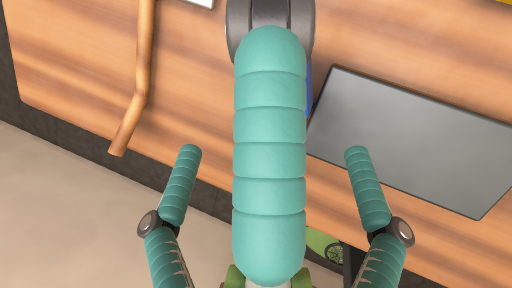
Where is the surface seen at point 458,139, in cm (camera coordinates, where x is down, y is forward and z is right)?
(-0.4, 20.6, 16.8)

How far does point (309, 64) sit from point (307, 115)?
0.045 meters

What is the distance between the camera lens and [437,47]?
20.0cm

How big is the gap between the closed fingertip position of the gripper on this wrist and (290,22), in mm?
89

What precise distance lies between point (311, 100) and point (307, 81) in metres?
0.031

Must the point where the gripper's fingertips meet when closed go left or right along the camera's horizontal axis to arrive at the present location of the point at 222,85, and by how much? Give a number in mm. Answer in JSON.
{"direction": "left", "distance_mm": 44}

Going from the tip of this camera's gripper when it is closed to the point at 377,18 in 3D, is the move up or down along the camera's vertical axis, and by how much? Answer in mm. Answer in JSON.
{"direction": "up", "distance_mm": 87}

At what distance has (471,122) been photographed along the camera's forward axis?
199 millimetres

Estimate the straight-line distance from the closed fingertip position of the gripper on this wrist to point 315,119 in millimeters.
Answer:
113

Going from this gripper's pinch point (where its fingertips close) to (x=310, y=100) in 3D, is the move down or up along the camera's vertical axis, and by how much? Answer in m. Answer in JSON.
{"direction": "up", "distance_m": 0.022}

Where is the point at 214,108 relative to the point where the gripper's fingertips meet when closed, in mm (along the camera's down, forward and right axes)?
(-24, 149, -55)

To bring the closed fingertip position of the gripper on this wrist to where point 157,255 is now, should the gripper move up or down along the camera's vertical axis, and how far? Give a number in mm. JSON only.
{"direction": "down", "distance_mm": 62}

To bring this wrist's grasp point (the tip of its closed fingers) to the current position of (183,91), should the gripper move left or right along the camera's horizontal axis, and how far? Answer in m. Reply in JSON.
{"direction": "left", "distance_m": 0.091}

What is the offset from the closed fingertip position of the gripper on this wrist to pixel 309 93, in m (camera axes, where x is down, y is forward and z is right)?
(-0.027, 0.077, 0.037)

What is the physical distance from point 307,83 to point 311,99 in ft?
0.098

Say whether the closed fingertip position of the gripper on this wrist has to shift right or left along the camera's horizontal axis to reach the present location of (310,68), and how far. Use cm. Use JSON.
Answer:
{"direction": "right", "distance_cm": 4.0}

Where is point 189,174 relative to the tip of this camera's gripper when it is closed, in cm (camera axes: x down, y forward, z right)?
(3.3, 0.6, -4.5)

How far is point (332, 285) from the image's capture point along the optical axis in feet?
4.521

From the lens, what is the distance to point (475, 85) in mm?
203

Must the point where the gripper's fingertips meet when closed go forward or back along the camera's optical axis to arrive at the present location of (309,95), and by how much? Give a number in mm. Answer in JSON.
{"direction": "forward", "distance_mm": 77}
